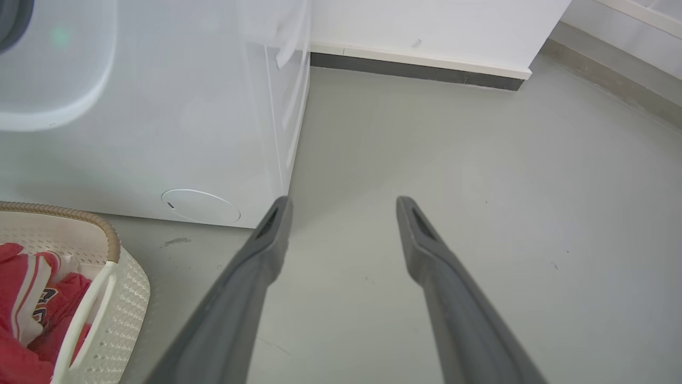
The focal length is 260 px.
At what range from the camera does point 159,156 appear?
30.5 cm

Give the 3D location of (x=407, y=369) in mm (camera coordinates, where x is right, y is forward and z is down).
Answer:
(101, 383, 270)

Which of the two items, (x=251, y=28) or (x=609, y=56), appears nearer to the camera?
(x=251, y=28)

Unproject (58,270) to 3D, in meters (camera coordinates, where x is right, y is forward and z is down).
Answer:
(-0.379, 0.335, 0.111)

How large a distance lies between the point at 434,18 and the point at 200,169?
0.719 m

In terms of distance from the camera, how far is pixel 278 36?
12.03 inches

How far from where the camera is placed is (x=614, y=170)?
0.678 metres

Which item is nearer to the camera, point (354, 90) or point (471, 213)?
point (471, 213)

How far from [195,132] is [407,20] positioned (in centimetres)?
68.3

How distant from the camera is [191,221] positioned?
446mm

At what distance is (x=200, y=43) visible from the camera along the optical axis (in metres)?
0.195

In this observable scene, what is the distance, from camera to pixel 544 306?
452 millimetres

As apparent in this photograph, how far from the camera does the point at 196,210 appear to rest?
16.20 inches

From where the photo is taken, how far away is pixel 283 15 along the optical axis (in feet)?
1.078

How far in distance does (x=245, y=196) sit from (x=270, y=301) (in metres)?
0.180

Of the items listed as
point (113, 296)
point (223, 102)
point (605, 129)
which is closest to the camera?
point (223, 102)

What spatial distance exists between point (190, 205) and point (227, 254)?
11.2 cm

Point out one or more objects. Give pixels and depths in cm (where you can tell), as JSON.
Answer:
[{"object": "dark skirting", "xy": [414, 69], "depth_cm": 82.0}, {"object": "basket", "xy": [122, 288], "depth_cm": 30.8}, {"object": "clothes", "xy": [15, 320]}, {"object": "round cover", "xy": [200, 205], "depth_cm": 39.9}]
